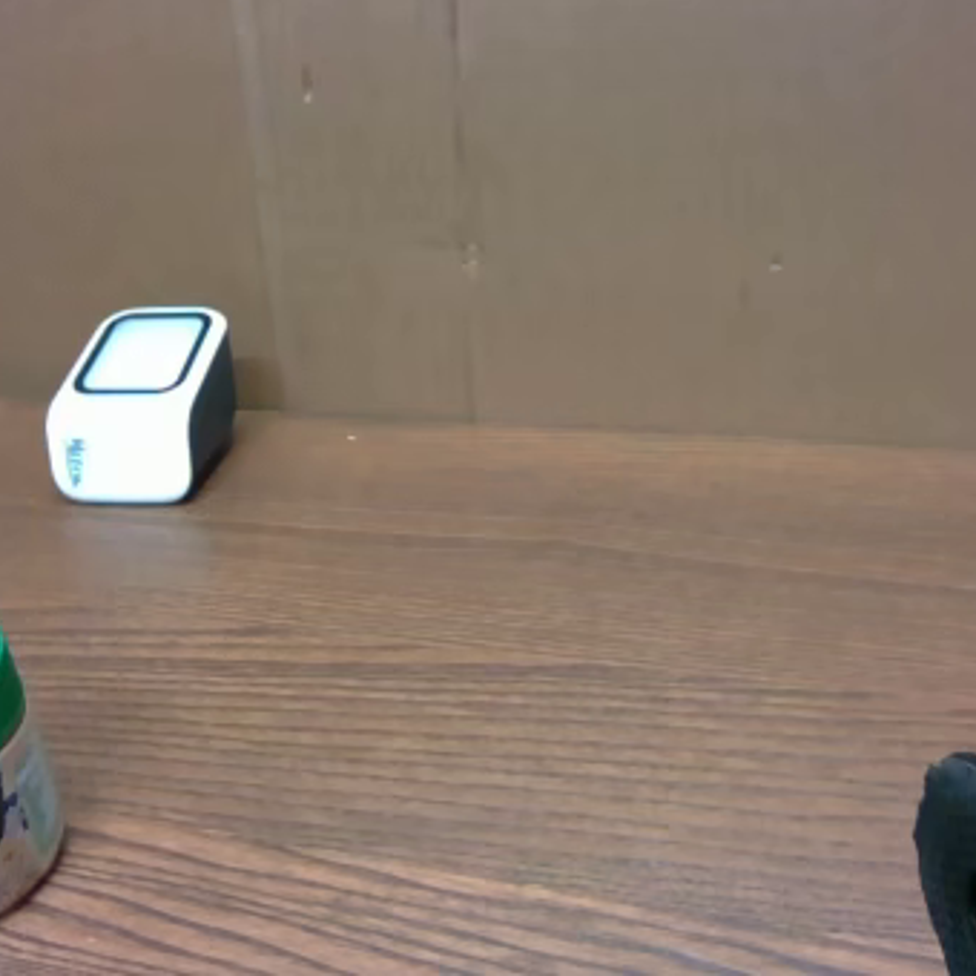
Determine whether the white barcode scanner is narrower than 5.3cm.
=> No.
